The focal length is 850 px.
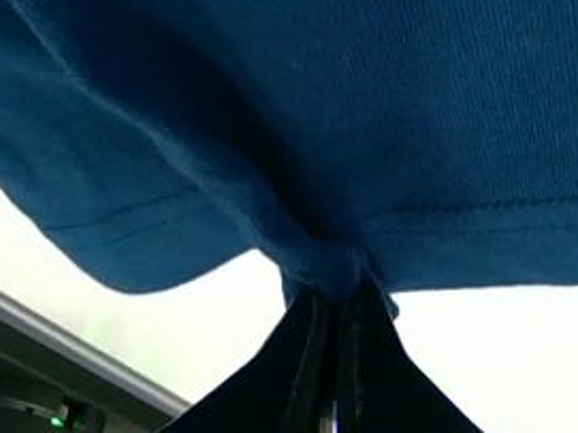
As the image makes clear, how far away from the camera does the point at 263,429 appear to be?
84 millimetres

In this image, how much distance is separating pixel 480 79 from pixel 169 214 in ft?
0.254

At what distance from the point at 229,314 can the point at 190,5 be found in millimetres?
139

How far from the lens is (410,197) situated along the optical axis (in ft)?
0.452

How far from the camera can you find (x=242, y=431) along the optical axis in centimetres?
8.4

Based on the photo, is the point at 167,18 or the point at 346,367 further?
the point at 167,18

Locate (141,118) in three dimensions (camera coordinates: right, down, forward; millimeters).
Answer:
(-22, -15, 133)

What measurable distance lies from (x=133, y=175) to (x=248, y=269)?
5.8 centimetres

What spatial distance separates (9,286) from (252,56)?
16.3cm

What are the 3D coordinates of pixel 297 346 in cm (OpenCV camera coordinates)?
(0.1, 1.7, 11.1)

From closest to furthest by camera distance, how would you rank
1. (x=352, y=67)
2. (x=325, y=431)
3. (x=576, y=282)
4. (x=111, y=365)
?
(x=325, y=431), (x=352, y=67), (x=576, y=282), (x=111, y=365)

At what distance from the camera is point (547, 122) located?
0.115 meters

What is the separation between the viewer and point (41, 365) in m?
0.296

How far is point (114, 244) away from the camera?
7.08 inches

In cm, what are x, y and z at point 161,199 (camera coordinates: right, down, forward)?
(-2.5, -0.3, 16.7)

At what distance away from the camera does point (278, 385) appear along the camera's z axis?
97mm

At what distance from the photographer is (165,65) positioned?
0.422ft

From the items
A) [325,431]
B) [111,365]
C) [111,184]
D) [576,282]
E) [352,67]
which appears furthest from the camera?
[111,365]

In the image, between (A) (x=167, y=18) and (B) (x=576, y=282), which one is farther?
(B) (x=576, y=282)

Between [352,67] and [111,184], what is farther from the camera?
[111,184]

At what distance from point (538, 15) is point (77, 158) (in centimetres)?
9.5

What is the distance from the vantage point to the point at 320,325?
0.392 ft

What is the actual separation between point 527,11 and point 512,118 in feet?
0.060
